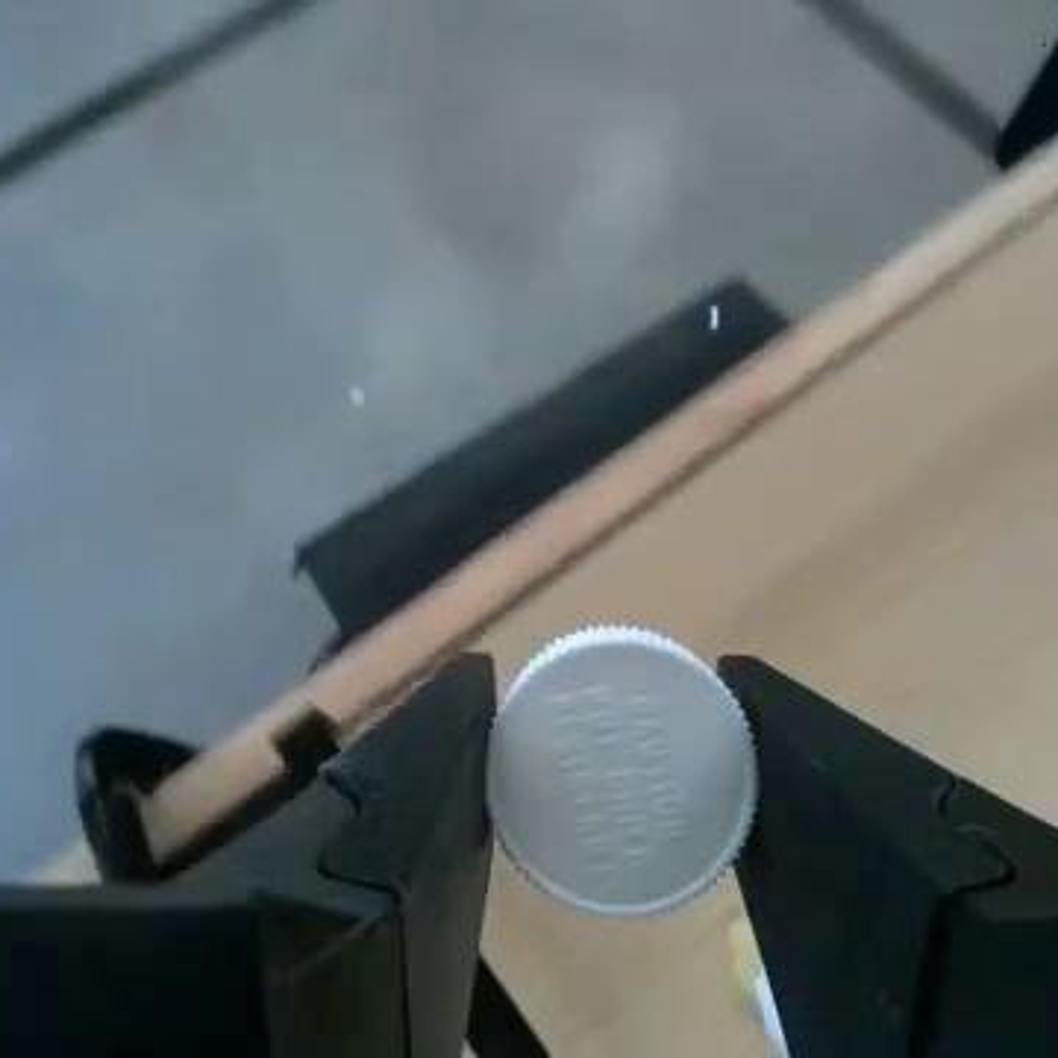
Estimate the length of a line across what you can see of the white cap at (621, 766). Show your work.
True span ≈ 2.7 cm
Edge pixels: (621, 627), (621, 912)
Span in the image = 912 − 627 = 285 px
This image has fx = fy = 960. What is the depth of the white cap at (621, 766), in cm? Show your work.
Distance from the camera = focal length × true span / span in the image = 960 × 2.7 / 285 = 9.1 cm
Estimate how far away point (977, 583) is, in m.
0.231
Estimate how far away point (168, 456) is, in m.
1.352
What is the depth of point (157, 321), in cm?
143.0
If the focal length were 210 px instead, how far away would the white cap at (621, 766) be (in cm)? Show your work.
Distance from the camera = focal length × true span / span in the image = 210 × 2.7 / 285 = 2.0 cm
